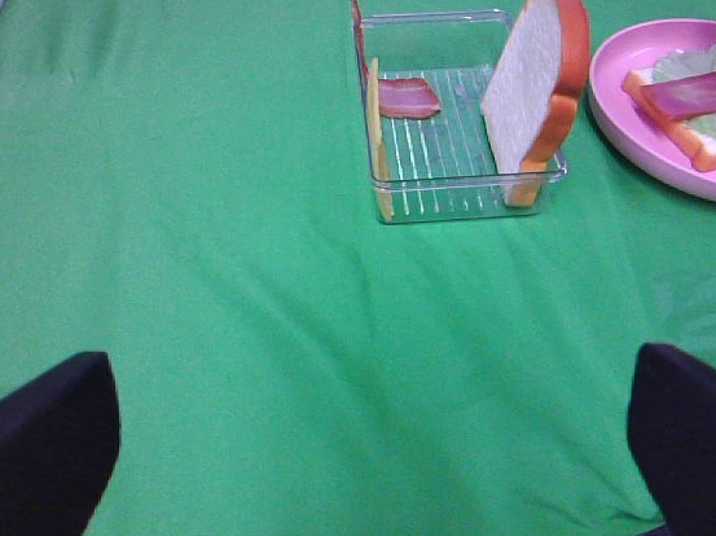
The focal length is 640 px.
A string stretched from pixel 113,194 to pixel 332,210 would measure 161 millimetres.
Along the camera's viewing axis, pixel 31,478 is 96 millimetres out.
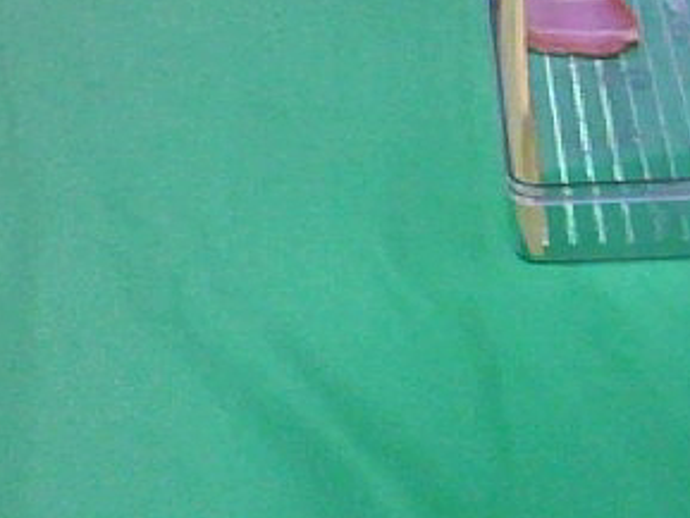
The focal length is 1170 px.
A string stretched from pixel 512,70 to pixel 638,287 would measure 94 millimetres.
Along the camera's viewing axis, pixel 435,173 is 473 millimetres out.
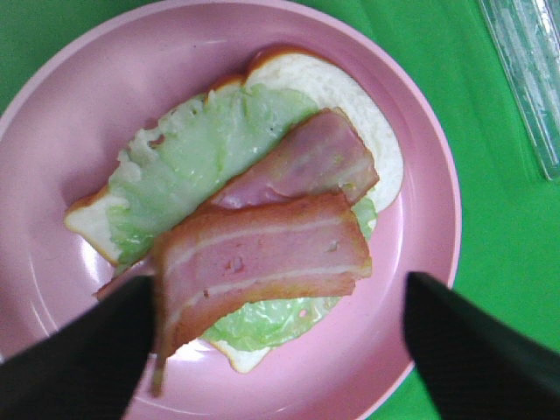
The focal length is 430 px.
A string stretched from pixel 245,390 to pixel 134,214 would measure 109 millimetres.
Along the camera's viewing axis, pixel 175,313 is 177 millimetres out.
